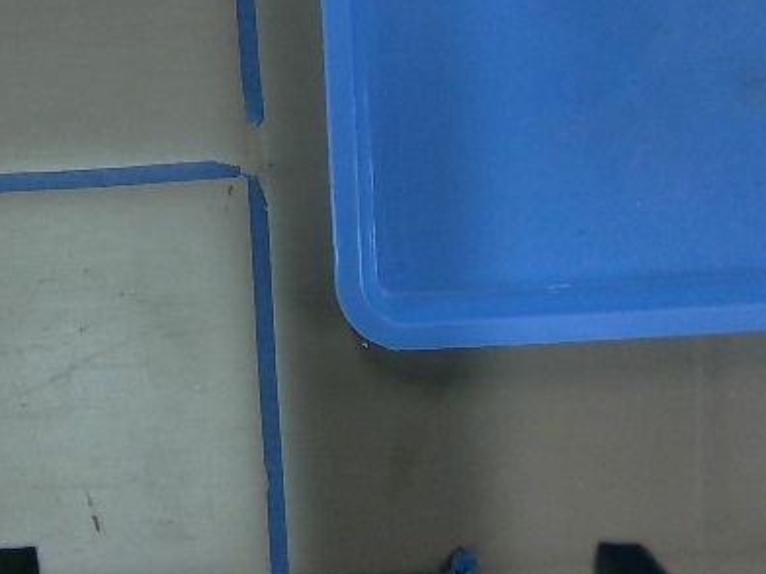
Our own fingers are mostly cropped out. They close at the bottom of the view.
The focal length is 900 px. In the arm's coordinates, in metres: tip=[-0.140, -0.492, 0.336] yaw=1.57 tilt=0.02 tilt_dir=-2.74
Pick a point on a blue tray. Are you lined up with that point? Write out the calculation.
Blue tray: pixel (595, 12)
Spot straight below the gripper: (278, 277)
Error right in the image ≈ 0.170 m
Error up in the image ≈ 0.143 m
Image right, in the arm's axes = (cos(yaw), sin(yaw)) = (cos(1.57), sin(1.57)) = (0.001, 1.000)
Image up, in the arm's axes = (-sin(yaw), cos(yaw)) = (-1.000, 0.001)
Move = error right * image right + error up * image up = 0.170 * (0.001, 1.000) + 0.143 * (-1.000, 0.001) = (-0.143, 0.170) m
Target = tip + move = (-0.140, -0.492) + (-0.143, 0.170) = (-0.283, -0.322) m
Distance to move = sqrt((-0.143)^2 + 0.170^2) = 0.222 m
Lined up (within 0.02 m)? 0.222 >= 0.02, so no
